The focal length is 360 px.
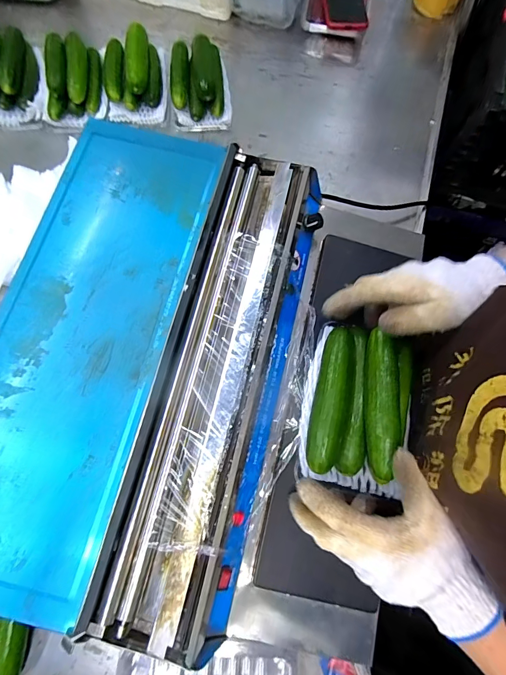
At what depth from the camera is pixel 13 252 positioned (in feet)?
1.568

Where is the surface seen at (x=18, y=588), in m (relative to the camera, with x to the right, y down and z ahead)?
(-0.188, 0.201, 0.286)

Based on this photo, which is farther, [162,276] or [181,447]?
[162,276]

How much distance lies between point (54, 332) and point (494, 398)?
14.84 inches

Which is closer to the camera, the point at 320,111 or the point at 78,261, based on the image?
the point at 78,261

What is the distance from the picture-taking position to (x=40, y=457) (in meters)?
0.316

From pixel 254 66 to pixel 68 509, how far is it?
779mm

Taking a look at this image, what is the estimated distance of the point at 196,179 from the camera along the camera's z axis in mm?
400

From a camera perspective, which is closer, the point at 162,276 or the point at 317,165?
the point at 162,276

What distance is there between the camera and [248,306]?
35.4 centimetres

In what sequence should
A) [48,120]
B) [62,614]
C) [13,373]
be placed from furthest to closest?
[48,120]
[13,373]
[62,614]

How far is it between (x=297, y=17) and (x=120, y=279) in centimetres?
71.6

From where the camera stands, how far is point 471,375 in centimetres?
28.0

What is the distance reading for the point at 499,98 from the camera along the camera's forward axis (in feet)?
1.737

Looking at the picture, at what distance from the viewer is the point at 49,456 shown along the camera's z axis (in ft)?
1.036

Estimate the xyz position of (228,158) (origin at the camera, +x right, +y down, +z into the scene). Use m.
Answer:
(-0.027, -0.201, 0.401)

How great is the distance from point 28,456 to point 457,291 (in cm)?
41.2

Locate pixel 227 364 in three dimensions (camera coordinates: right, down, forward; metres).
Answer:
(-0.025, 0.026, 0.339)

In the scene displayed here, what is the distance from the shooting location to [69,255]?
1.211ft

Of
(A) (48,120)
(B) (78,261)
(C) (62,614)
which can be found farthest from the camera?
(A) (48,120)

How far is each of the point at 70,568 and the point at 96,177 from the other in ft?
1.255

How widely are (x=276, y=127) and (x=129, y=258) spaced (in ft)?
1.437

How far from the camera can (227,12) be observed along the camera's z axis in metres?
0.707
